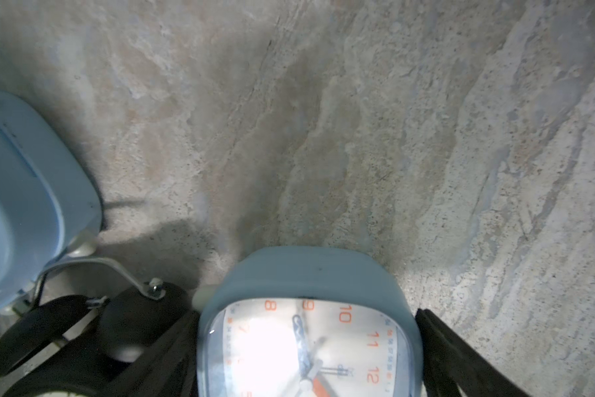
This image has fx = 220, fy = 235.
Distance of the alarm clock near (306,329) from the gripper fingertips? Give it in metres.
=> approx. 0.015 m
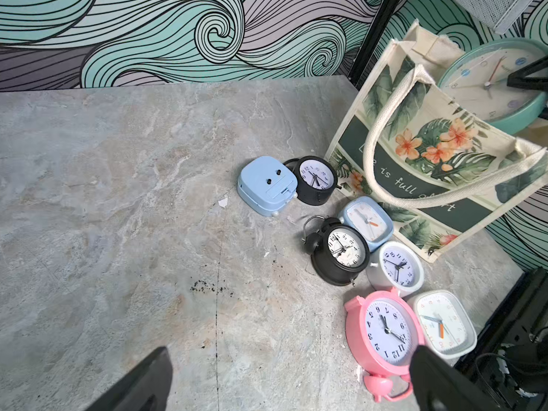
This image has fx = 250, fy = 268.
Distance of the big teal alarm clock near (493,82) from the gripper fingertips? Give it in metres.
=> approx. 0.417 m
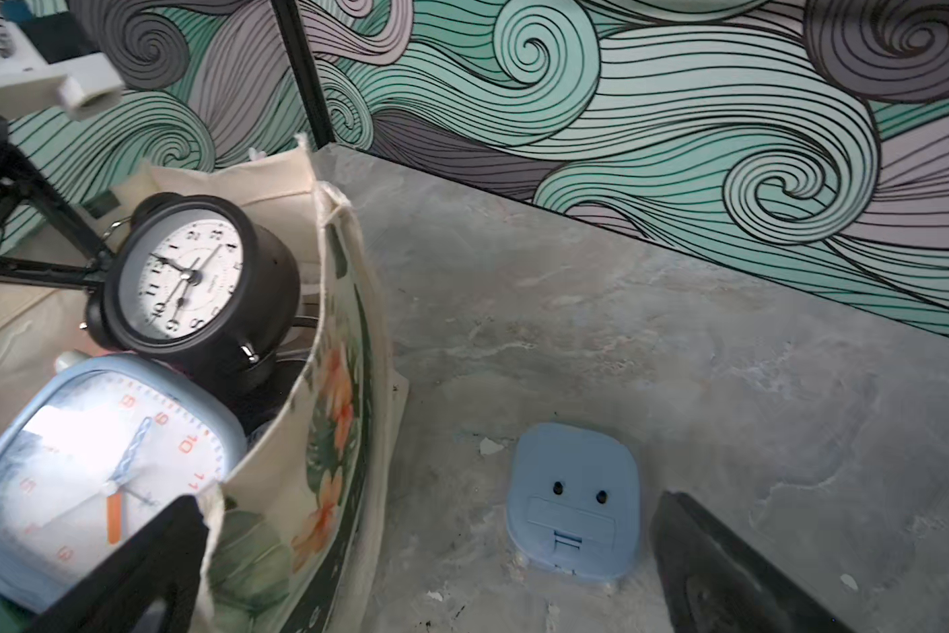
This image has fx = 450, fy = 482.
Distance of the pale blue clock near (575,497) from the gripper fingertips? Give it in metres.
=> approx. 0.275 m
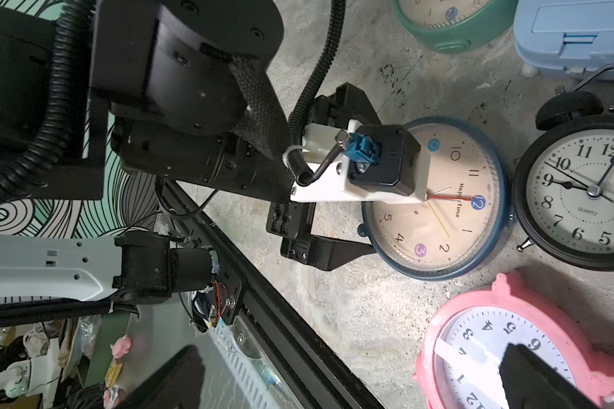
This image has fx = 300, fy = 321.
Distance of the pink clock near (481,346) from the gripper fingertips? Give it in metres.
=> approx. 0.149 m
